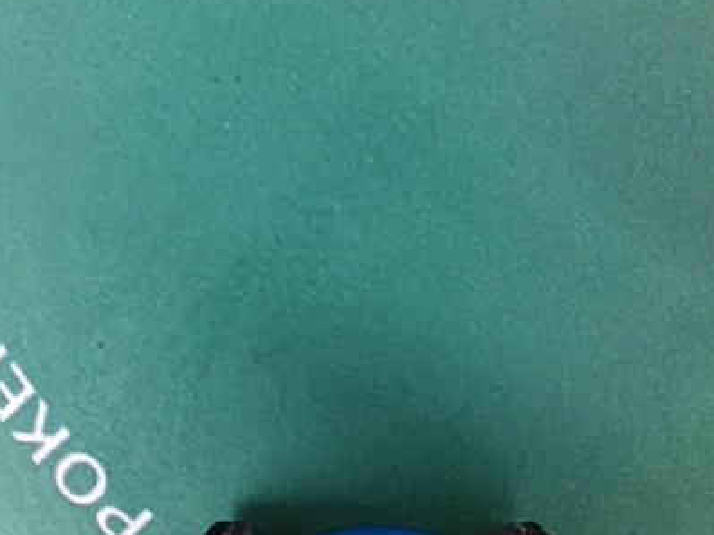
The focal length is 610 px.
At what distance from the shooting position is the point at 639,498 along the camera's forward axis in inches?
3.80

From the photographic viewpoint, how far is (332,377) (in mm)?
95

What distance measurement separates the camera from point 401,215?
93mm

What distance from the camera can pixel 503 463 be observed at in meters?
0.096

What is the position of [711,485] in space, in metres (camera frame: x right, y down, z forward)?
(0.066, 0.042, 0.097)

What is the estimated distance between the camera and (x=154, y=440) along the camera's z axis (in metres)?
0.096

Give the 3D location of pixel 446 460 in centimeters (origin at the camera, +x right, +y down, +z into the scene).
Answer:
(1.4, 3.1, 9.6)

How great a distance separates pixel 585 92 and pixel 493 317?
3.9 centimetres

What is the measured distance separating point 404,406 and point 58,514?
0.218 feet

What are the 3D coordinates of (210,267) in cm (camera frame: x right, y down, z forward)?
(-2.3, 0.0, 9.3)

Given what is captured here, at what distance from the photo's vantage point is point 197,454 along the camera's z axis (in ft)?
0.315

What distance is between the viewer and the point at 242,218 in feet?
0.304

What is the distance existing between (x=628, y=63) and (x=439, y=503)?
0.079m

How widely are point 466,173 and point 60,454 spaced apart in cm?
8.4

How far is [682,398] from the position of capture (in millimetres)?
95

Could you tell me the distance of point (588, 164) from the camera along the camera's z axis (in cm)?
9.2

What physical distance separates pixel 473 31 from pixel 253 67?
1.38 inches

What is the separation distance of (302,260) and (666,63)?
0.069m
